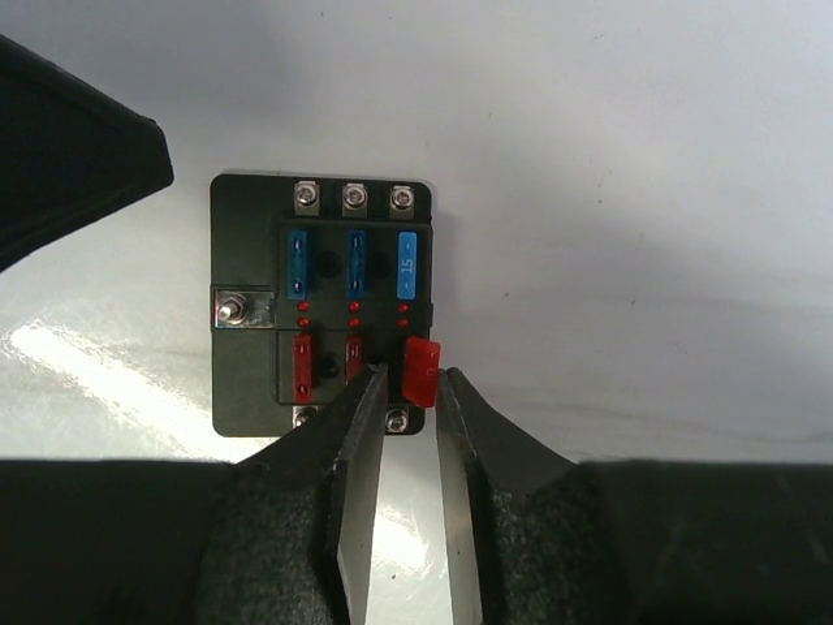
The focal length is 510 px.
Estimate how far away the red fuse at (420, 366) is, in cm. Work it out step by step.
Physical size ≈ 1.9 cm
Edges: (418, 405), (423, 339)
Size in pixels = √((423 - 418)² + (405 - 339)²) = 66 px
Depth = focal length × physical size / size in pixels = 510 × 1.9 / 66 = 14.7 cm
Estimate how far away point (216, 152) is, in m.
0.163
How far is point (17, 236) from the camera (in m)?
0.084
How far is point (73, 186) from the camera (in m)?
0.088
